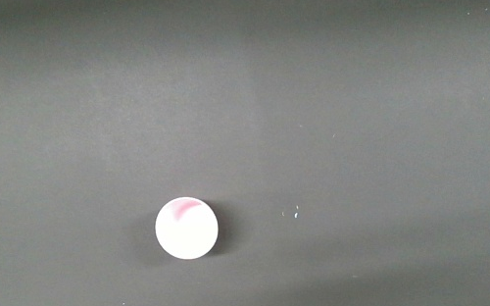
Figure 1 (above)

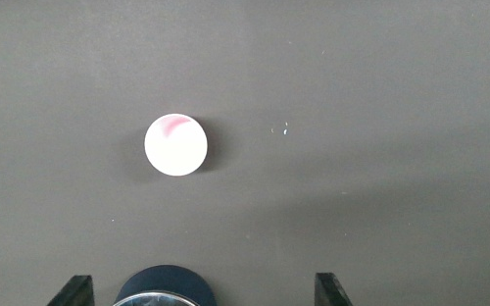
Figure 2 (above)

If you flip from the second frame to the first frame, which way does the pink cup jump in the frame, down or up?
down
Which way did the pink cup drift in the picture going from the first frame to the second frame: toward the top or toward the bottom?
toward the top
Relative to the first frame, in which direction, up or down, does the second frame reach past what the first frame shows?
down
